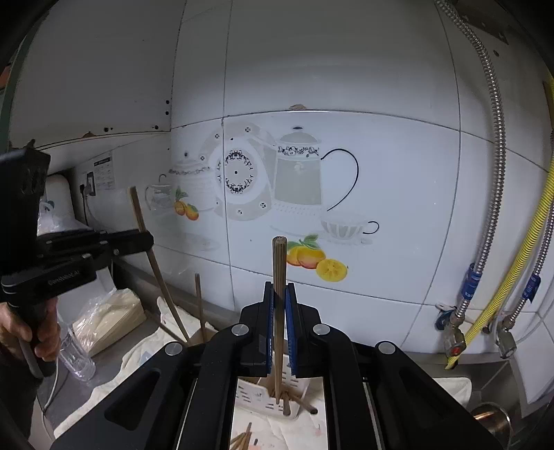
> camera to the point at (344, 147) distance pls
Use m. Leave out the unit.
0.234
> camera to the point at (245, 80) distance pls
Use m. Leave out the unit.
0.244
> camera to the point at (226, 333) distance pls
Use m. Leave out the unit.
0.074
> camera to the point at (181, 293) distance pls
Use m. Leave out the unit.
0.453
> camera to the point at (369, 254) distance pls
Use m. Leave out the unit.
0.267
> camera to the point at (381, 240) distance pls
Use m. Leave out the unit.
0.254
